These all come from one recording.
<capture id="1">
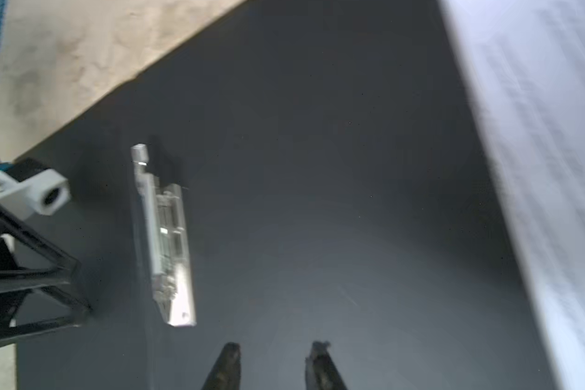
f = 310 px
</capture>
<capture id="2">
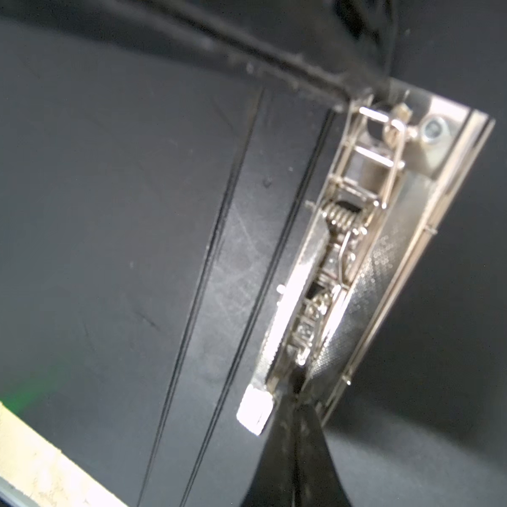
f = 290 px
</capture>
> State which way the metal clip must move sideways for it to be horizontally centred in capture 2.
Left.
